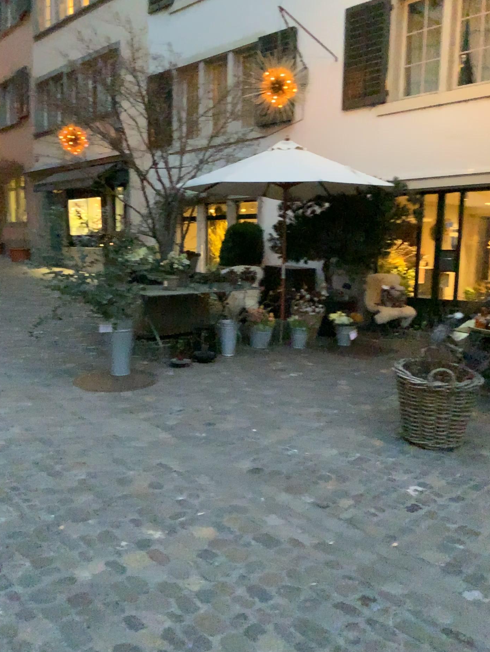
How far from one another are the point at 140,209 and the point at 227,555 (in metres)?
3.24

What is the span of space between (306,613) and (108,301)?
10.7ft

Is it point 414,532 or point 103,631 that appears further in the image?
point 414,532

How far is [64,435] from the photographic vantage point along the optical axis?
3.57 metres

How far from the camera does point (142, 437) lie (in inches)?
144

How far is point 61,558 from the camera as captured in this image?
7.35 ft

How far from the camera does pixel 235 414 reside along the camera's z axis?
4207 millimetres

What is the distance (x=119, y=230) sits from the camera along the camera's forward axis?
492cm

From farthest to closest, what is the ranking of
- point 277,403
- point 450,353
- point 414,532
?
point 450,353, point 277,403, point 414,532

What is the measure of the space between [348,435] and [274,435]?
52 cm

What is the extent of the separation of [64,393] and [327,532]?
263cm

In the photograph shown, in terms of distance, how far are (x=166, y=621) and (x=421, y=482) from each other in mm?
1838

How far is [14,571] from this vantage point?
2144mm

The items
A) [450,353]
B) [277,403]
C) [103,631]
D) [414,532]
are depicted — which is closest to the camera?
[103,631]

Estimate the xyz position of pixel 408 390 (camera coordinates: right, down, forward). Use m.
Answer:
(1.08, 0.43, 3.70)

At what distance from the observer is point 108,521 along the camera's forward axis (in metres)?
2.55

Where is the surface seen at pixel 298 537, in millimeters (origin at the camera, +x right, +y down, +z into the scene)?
(242, 964, 2542)

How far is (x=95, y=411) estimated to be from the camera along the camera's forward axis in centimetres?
408

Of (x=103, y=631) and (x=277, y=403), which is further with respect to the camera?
(x=277, y=403)

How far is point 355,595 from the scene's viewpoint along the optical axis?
7.02 ft

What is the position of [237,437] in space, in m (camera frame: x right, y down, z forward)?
(-0.05, 0.75, 3.75)

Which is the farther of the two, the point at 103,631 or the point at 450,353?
the point at 450,353

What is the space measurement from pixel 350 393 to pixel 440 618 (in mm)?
2856
